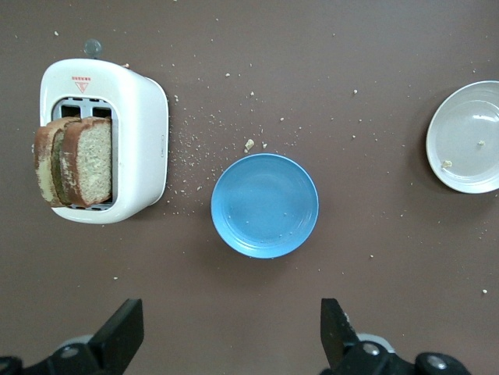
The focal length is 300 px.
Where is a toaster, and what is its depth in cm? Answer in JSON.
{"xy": [80, 87], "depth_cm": 38.5}
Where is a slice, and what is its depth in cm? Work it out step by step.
Position in the image: (86, 150)
Opposite edges: (85, 118), (86, 206)
Apparent span = √((86 − 85)² + (206 − 118)²) = 88 px
Physical span ≈ 10.5 cm
Depth = focal length × physical span ÷ apparent span = 300 × 10.5 ÷ 88 = 35.8 cm
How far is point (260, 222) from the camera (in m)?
0.582
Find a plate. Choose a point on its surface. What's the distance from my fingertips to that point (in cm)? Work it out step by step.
Where the fingertips would meet: pixel (233, 305), depth ≈ 16.4 cm
Plate: pixel (263, 198), depth ≈ 57.3 cm
Forward = object depth − fingertip depth = 57.3 − 16.4 = 40.9 cm
Right of the fingertips ≈ 3.2 cm
Down from the fingertips ≈ -4.7 cm
Straight-line distance = √(forward² + right² + down²) = √(40.9² + 3.2² + (-4.7)²) = 41.3 cm
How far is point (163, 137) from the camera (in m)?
0.518
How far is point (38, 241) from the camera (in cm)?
59.3
